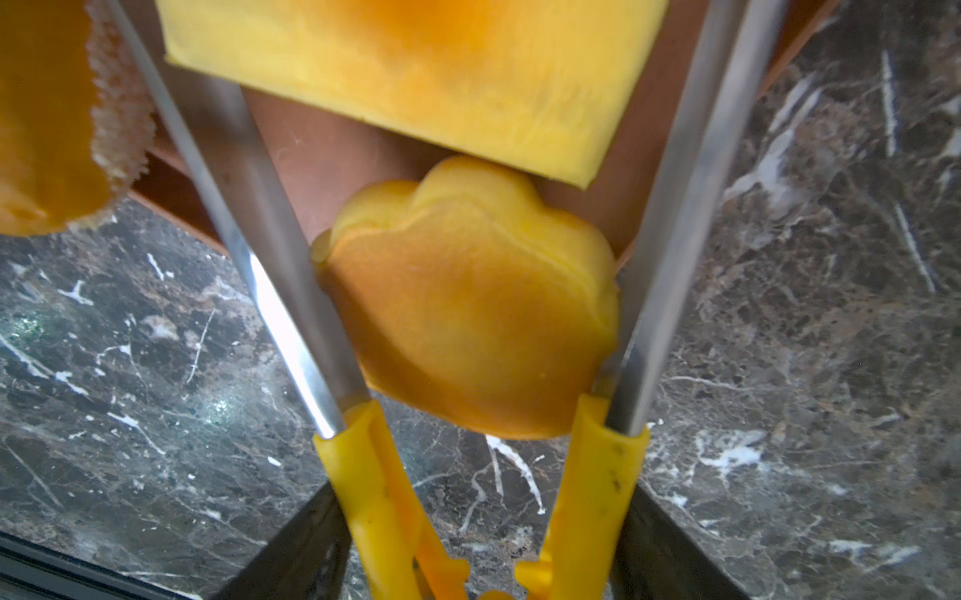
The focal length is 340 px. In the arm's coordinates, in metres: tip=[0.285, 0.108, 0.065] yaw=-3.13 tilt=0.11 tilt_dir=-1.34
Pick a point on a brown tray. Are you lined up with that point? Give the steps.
Brown tray: at (332, 155)
Where the gripper would land: (484, 374)
Error right in the picture ≈ -0.053 m
Error up in the picture ≈ 0.083 m
Picture right, in the arm's axes = (cos(yaw), sin(yaw)) = (cos(-3.13), sin(-3.13)) = (-1.000, -0.012)
Picture up, in the arm's axes = (-sin(yaw), cos(yaw)) = (0.012, -1.000)
Move = error right × picture right + error up × picture up = -0.053 × (-1.000, -0.012) + 0.083 × (0.012, -1.000) = (0.054, -0.082) m
Goal = tip + move = (0.285, 0.108) + (0.054, -0.082) = (0.339, 0.026) m
Length of the move = √(0.054² + (-0.082)²) = 0.098 m
Lined up (within 0.02 m)? 0.098 ≥ 0.02, so no
